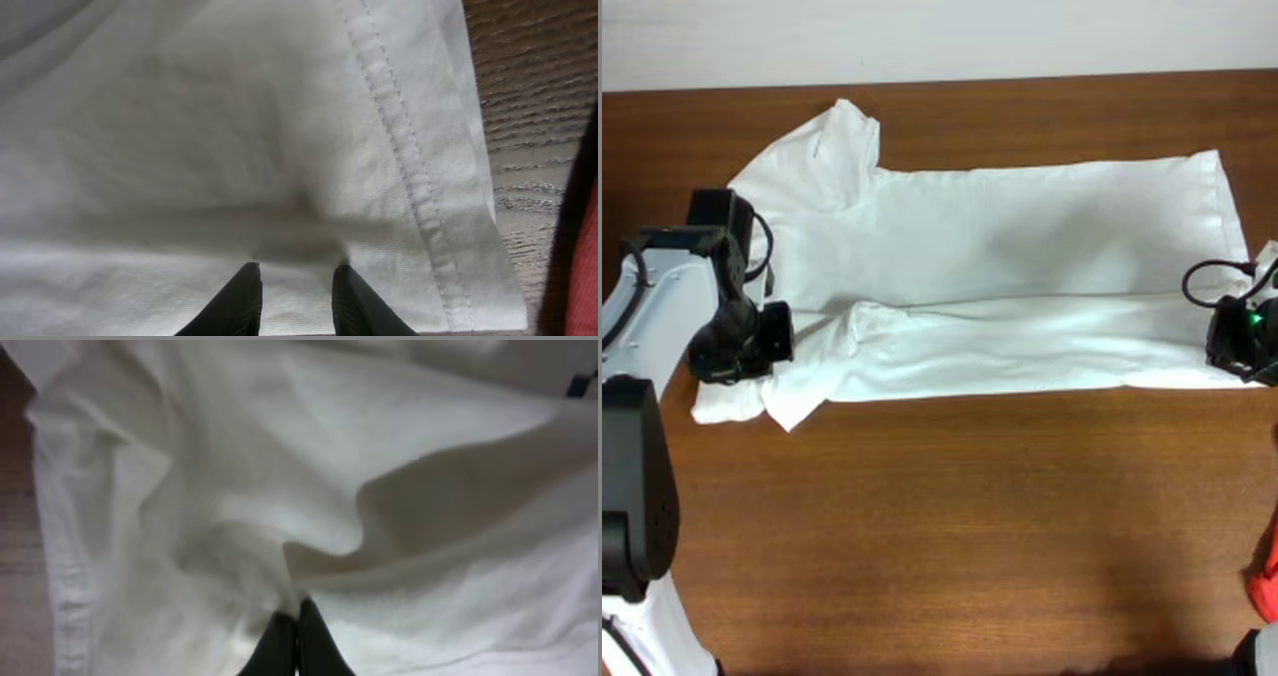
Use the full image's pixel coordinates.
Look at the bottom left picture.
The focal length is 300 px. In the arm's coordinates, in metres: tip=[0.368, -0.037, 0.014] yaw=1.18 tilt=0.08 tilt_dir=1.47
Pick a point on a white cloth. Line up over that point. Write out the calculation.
White cloth: pixel (187, 480)
Going straight down, the gripper lands at: (294, 586)
Gap right in the picture ≈ -0.034 m
Gap up in the picture ≈ 0.039 m
Picture right, in the arm's axes = (cos(yaw), sin(yaw)) = (cos(1.18), sin(1.18)) = (0.381, 0.925)
Picture up, in the arm's axes = (-sin(yaw), cos(yaw)) = (-0.925, 0.381)
Move = gap right × picture right + gap up × picture up = -0.034 × (0.381, 0.925) + 0.039 × (-0.925, 0.381) = (-0.049, -0.017) m
Target = tip + move = (0.368, -0.037) + (-0.049, -0.017) = (0.319, -0.054) m
Distance to move = √((-0.049)² + (-0.017)²) = 0.052 m
Lined up before the move (within 0.02 m)? 0.052 ≥ 0.02, so no
